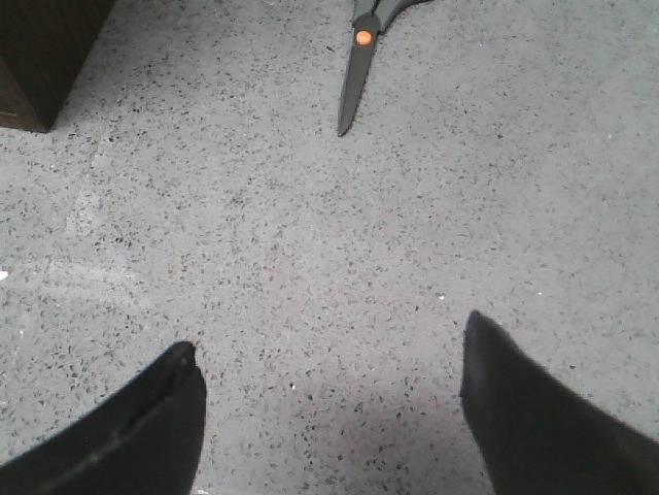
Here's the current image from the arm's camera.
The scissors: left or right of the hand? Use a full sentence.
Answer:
To line up with the scissors, the gripper must shift right.
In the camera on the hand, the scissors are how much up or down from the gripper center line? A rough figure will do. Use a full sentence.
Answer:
The end-effector-frame vertical offset from the gripper line to the scissors comes out to 3 in up.
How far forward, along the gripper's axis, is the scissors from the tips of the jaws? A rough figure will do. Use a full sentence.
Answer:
The gripper's remaining advance to be level with the scissors is 11 in.
